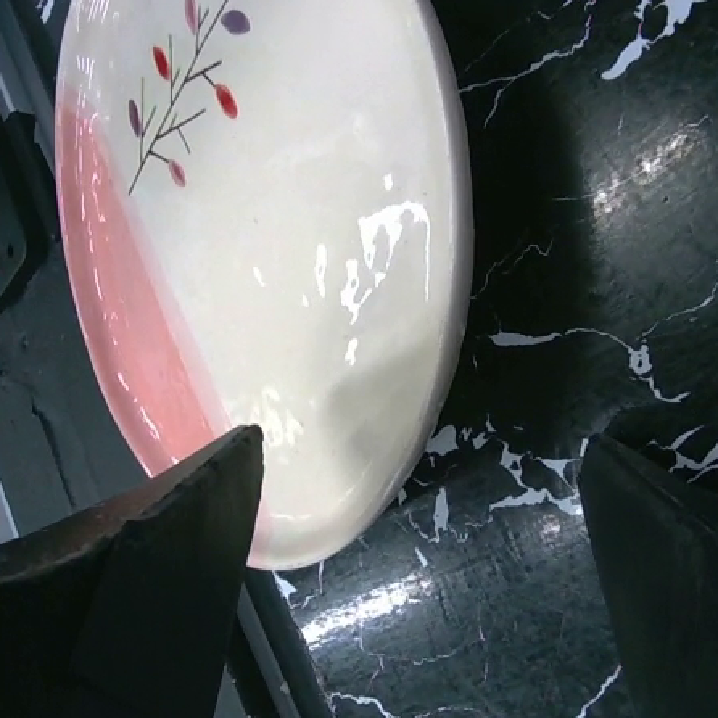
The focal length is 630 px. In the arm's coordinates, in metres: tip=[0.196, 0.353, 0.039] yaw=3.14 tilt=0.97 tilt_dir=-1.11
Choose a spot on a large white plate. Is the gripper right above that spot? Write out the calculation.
Large white plate: at (261, 147)
Spot straight below the gripper: (473, 431)
Error right in the image ≈ -0.062 m
Error up in the image ≈ 0.084 m
Image right, in the arm's axes = (cos(yaw), sin(yaw)) = (cos(3.14), sin(3.14)) = (-1.000, 0.002)
Image up, in the arm's axes = (-sin(yaw), cos(yaw)) = (-0.002, -1.000)
Move = error right * image right + error up * image up = -0.062 * (-1.000, 0.002) + 0.084 * (-0.002, -1.000) = (0.062, -0.084) m
New position = tip + move = (0.196, 0.353) + (0.062, -0.084) = (0.258, 0.269) m
Length of the move = sqrt(0.062^2 + (-0.084)^2) = 0.104 m
Lined up (within 0.02 m)? 0.104 >= 0.02, so no
